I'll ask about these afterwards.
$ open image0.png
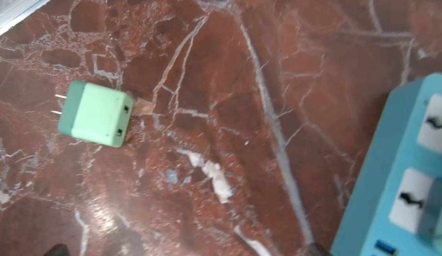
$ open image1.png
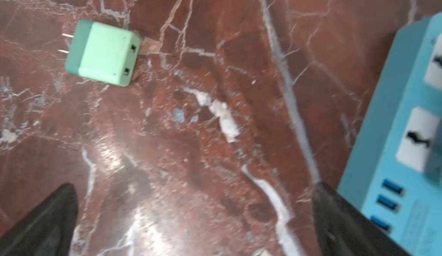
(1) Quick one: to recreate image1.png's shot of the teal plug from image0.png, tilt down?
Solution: yes
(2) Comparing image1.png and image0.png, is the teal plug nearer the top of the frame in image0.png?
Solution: no
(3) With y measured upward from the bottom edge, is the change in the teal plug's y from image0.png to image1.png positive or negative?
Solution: positive
